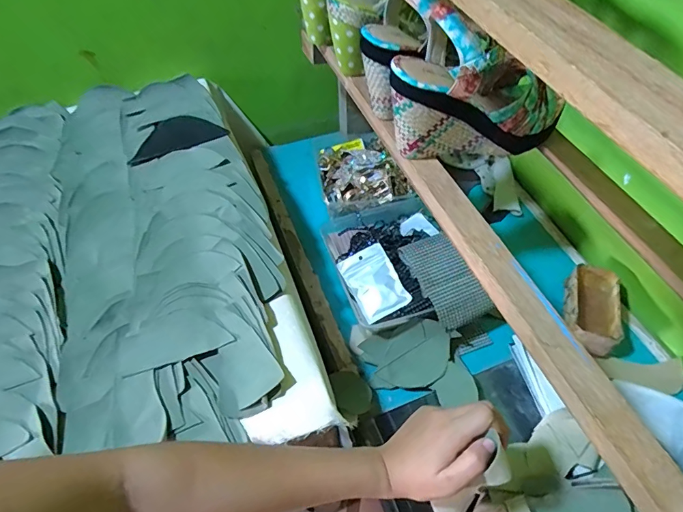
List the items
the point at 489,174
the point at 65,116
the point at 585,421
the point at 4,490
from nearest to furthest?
the point at 4,490
the point at 585,421
the point at 65,116
the point at 489,174

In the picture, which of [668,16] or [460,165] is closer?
[668,16]

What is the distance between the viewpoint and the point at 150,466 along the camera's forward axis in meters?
0.278

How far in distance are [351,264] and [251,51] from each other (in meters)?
0.763

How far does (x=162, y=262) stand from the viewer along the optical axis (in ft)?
1.748

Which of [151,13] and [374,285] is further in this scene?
[151,13]

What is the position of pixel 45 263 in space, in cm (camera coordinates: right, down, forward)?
(-34.7, 1.1, 54.1)

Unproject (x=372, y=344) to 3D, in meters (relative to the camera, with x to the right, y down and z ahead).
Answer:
(0.044, 0.121, 0.581)

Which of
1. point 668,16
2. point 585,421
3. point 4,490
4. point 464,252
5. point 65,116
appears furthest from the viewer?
point 65,116

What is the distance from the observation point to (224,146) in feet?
2.146

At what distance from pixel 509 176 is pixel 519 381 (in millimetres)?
416

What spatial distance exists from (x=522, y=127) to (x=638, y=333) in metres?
0.391

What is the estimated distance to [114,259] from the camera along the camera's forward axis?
55.4 centimetres

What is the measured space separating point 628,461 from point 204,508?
283 mm

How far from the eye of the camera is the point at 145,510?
0.261m

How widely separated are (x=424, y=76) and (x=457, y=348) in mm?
361

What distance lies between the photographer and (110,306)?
1.665 ft

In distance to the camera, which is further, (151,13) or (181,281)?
(151,13)

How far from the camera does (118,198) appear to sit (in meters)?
0.613

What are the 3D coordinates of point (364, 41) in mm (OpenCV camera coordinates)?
(26, -218, 461)

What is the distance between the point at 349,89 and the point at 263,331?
34.8cm

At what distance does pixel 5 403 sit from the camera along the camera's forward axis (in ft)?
1.483

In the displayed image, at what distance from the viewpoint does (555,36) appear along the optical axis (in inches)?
9.76
